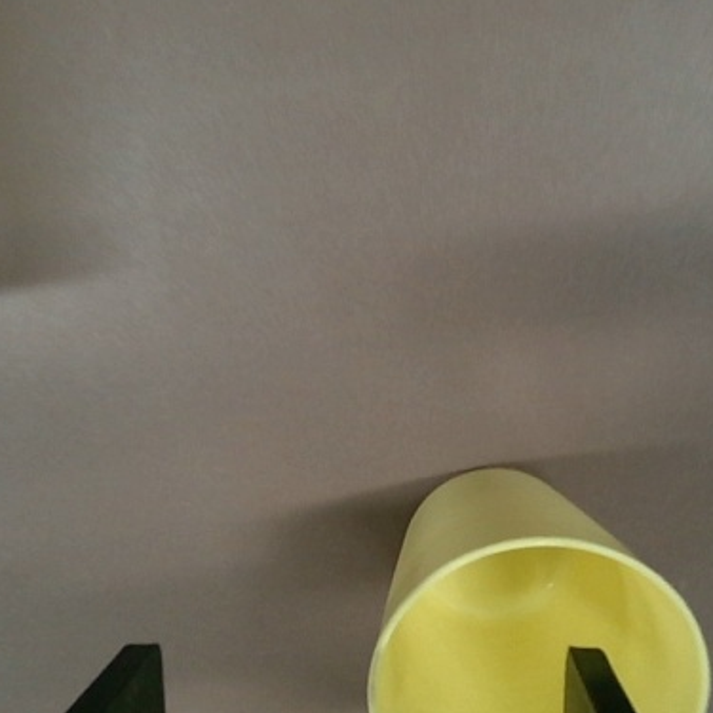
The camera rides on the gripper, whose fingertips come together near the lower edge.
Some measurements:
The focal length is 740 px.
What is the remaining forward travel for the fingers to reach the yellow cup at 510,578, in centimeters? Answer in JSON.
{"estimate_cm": 8}
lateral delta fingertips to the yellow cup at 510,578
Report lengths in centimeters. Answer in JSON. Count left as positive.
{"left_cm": -4}
